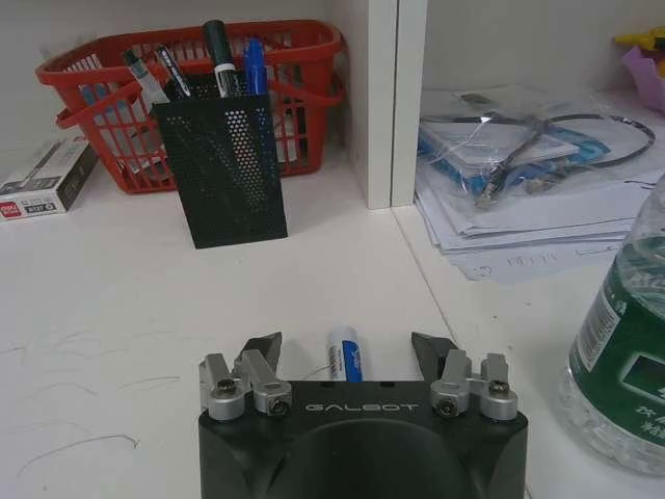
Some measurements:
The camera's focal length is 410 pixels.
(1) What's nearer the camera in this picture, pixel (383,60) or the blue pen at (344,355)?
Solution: the blue pen at (344,355)
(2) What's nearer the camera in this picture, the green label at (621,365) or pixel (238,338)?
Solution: the green label at (621,365)
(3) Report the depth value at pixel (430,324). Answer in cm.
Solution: 23.7 cm
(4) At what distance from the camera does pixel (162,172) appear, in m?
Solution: 0.375 m
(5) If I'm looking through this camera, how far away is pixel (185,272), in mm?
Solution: 289 mm
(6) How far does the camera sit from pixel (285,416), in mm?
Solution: 122 mm
